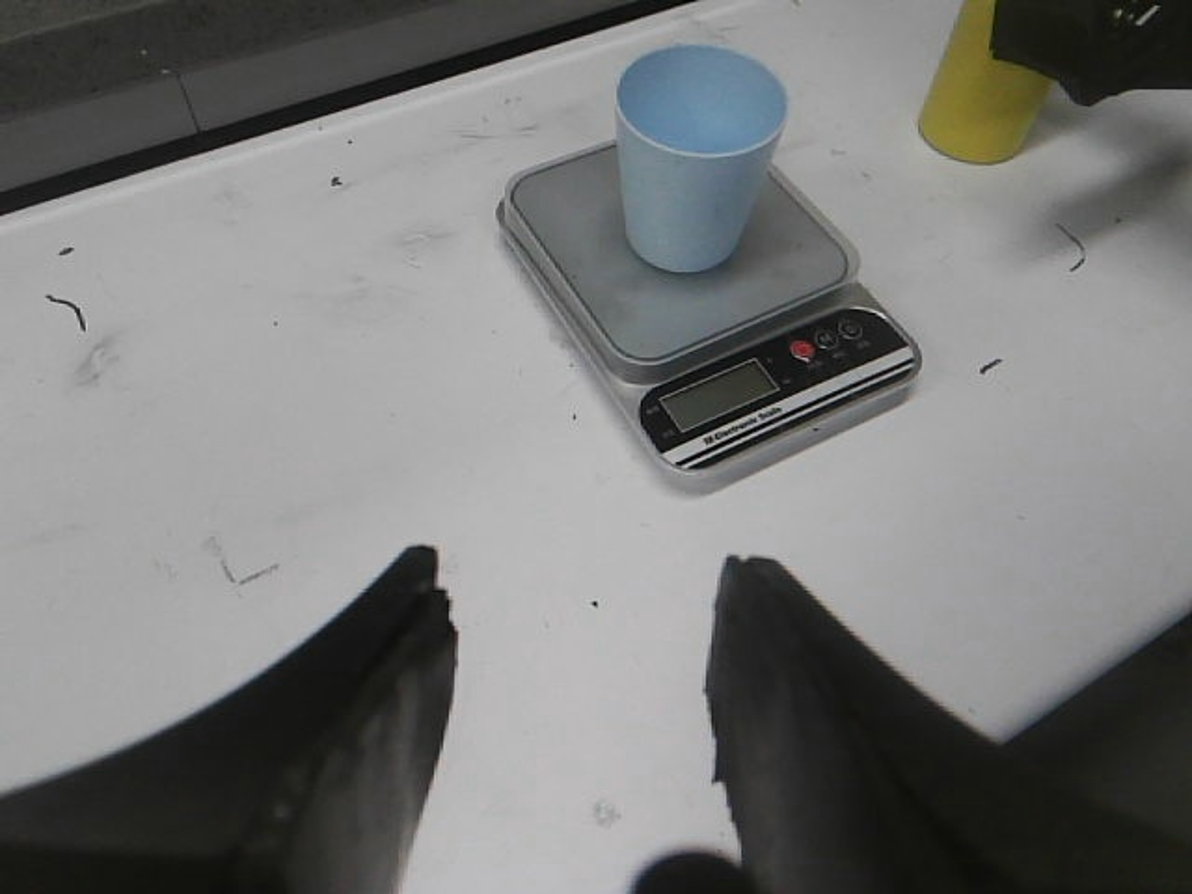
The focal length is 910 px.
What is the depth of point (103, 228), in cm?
50.9
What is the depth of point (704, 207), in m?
0.40
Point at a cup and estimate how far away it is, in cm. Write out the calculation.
Position in the image: (701, 110)
Opposite edges: (702, 45), (702, 269)
Size in the image = 269 - 45 = 224 px
Real size: about 10.0 cm
Distance = focal length * real size / size in the image = 910 * 10.0 / 224 = 40.6 cm
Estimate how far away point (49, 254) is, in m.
0.50
